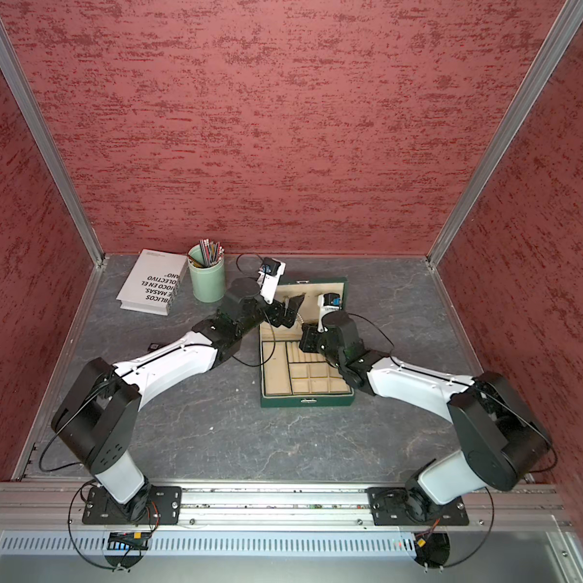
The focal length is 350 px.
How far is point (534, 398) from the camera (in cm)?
83.4
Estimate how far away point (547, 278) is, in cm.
80.1
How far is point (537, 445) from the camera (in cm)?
45.7
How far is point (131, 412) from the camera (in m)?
0.457
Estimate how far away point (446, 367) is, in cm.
97.5
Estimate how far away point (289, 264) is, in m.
1.219
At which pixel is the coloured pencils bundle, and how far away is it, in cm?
(211, 252), 104.2 cm
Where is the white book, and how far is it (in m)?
(151, 285), 1.093 m
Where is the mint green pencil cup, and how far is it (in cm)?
(213, 286), 104.0 cm
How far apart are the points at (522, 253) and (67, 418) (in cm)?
104.0
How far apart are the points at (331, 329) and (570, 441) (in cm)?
56.5
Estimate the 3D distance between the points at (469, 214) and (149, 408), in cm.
109.4
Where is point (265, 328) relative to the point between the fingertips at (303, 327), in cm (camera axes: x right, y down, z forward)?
-9.9, 0.7, 4.2
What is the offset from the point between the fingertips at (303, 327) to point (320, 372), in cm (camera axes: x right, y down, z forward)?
4.2, 11.5, -1.3
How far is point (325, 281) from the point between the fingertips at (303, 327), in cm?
13.4
